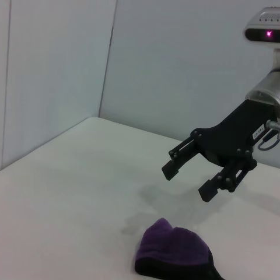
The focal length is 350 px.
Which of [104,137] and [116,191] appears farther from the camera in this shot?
[104,137]

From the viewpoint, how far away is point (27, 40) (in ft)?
1.713

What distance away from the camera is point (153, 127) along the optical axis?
2.858 feet

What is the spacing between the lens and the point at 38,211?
19.10 inches

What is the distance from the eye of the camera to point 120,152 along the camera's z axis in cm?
71.3

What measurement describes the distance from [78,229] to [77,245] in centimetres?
3.2

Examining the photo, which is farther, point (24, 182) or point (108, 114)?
point (108, 114)

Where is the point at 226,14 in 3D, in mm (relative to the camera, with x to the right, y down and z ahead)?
(176, -257, 746)

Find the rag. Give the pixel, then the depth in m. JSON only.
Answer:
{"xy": [173, 251], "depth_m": 0.434}

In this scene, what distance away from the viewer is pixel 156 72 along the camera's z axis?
0.824 m

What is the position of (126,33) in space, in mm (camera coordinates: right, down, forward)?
(-31, -243, 814)

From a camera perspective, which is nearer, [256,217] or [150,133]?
[256,217]

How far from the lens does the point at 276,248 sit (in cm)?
53.1

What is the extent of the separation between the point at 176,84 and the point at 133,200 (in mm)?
351

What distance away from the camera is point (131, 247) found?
18.13 inches

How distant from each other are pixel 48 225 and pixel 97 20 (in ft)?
1.446

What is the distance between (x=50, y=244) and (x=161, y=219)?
150mm

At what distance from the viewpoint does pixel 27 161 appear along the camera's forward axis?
601 mm
